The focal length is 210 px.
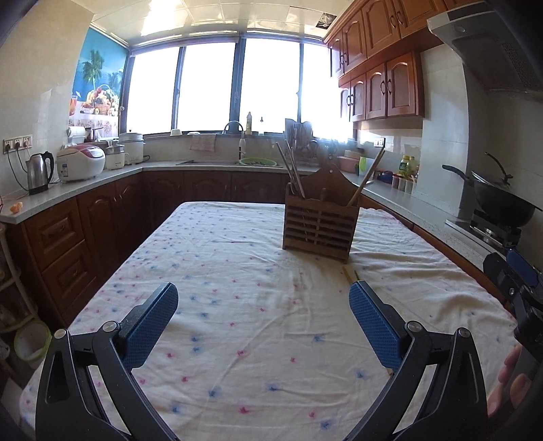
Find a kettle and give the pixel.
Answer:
(39, 173)

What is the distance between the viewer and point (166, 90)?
1.787m

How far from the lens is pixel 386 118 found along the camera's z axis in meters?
1.122

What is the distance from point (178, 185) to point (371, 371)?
5.048ft

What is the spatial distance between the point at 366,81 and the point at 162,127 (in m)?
2.040

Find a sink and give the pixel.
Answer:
[234,159]

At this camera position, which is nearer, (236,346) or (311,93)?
(236,346)

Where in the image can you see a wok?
[502, 204]

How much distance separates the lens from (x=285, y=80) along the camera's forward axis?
1.832 meters

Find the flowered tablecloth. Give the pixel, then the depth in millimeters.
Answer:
(238, 305), 271 millimeters

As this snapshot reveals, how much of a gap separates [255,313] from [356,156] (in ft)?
6.143

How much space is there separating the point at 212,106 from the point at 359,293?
227.8cm

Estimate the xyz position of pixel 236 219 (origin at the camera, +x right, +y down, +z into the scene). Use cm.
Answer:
(-7.1, -1.0, 58.6)

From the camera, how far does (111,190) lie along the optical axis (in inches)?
40.66

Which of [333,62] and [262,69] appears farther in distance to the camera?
[262,69]

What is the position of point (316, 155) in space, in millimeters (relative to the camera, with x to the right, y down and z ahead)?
(494, -603, 1780)

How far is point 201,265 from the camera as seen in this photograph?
0.353m

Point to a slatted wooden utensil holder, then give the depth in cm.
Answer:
(319, 226), 39.5 cm

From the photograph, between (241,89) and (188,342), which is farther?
(241,89)

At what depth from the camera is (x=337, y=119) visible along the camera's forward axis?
6.054ft

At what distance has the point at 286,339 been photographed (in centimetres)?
22.0

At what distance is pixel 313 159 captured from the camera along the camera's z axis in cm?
179.7
